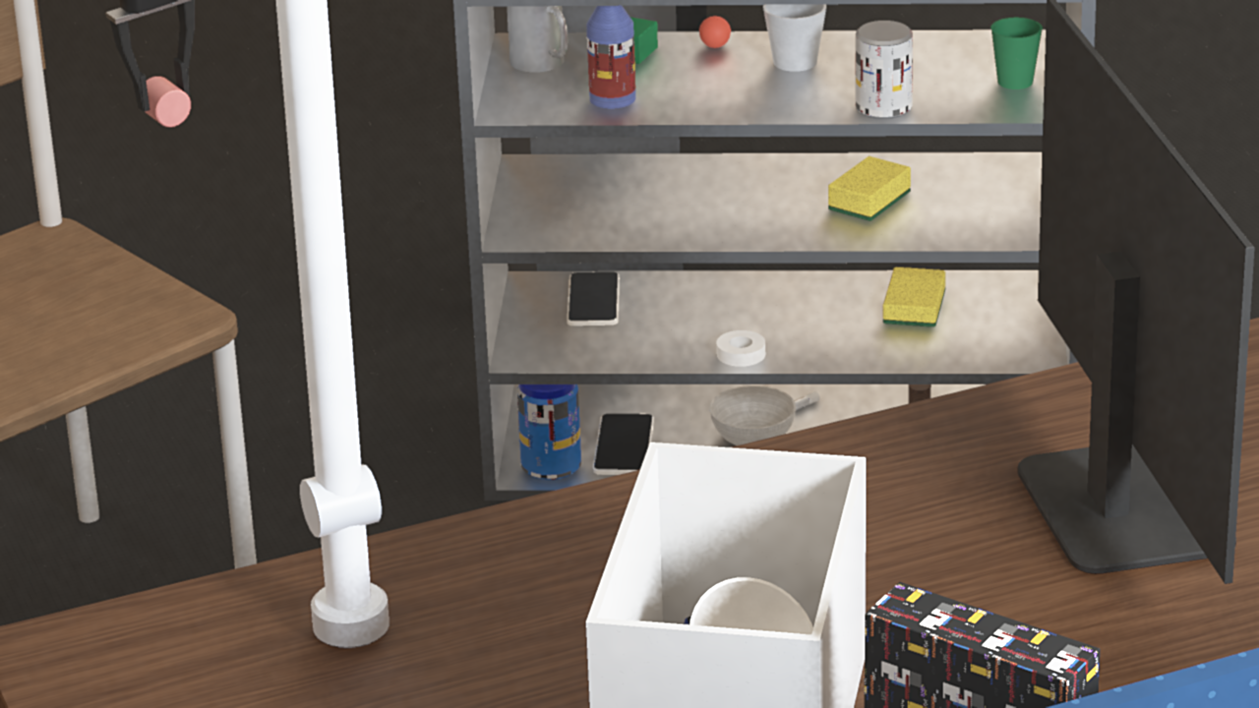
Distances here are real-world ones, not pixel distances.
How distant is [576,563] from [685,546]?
0.714 ft

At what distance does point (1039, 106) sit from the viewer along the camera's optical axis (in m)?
4.469

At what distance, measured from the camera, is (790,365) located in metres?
4.649

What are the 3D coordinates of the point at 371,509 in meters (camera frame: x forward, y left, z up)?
(3.226, 0.243, -0.147)

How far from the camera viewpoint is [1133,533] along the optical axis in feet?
11.147

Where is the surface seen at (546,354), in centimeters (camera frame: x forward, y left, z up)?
(469.6, 11.4, -0.1)

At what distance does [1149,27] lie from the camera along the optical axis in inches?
239.03

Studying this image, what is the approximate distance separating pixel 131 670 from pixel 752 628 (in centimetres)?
60.8

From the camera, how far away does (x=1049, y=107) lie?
3.523 metres

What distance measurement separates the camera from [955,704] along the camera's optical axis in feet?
9.248

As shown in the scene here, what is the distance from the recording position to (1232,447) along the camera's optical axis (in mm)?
3098

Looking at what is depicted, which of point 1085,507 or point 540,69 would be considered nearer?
point 1085,507

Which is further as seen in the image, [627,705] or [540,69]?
[540,69]

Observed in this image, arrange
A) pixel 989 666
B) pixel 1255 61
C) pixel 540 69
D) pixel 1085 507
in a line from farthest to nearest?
pixel 1255 61
pixel 540 69
pixel 1085 507
pixel 989 666

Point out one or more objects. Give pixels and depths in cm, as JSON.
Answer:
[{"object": "monitor", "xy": [1137, 327], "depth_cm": 332.7}]

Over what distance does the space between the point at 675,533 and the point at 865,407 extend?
1.732 metres

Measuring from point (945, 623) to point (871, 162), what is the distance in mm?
1921

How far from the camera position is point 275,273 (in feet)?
17.592
